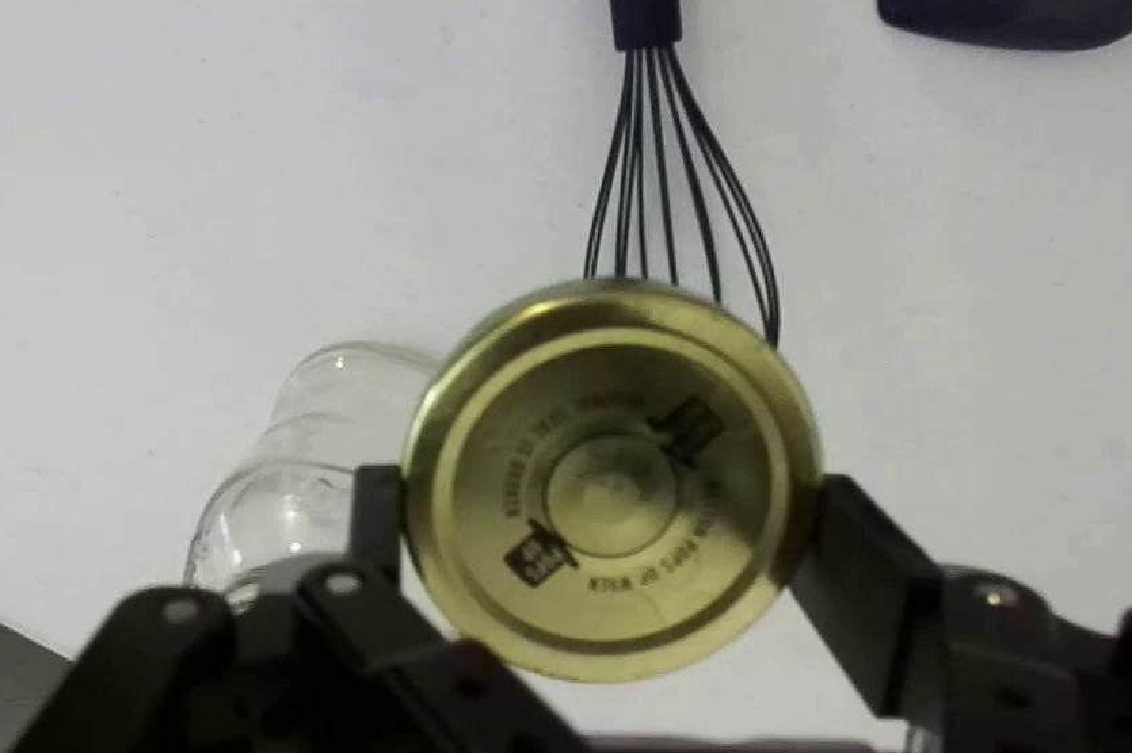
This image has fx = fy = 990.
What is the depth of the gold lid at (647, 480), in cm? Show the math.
Actual size ≈ 6.4 cm
Endpoints: (404, 480), (818, 480)
Size in pixels = 818 - 404 = 414 px
Depth = focal length × actual size / size in pixels = 990 × 6.4 / 414 = 15.3 cm
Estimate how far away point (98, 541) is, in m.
0.43
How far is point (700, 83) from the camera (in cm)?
34.5
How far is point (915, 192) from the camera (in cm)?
35.1
